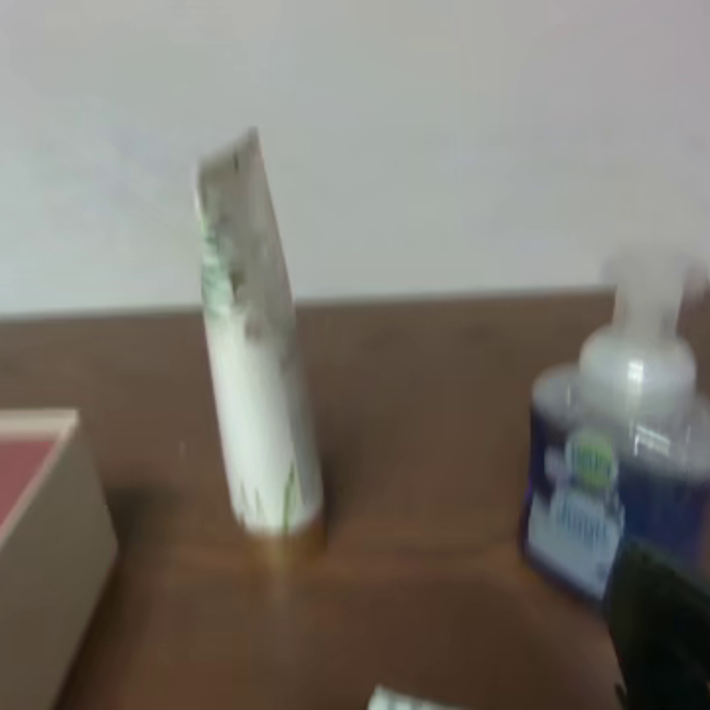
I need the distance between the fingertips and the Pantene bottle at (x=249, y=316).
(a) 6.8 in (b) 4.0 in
(a) 6.8 in
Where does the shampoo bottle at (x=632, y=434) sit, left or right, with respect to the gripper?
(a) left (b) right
(b) right
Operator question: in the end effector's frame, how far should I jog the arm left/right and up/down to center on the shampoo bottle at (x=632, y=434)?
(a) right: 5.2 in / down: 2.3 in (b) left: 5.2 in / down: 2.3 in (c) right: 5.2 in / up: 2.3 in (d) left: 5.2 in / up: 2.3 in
(a) right: 5.2 in / down: 2.3 in
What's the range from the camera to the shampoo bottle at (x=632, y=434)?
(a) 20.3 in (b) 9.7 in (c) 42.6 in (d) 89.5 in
(b) 9.7 in
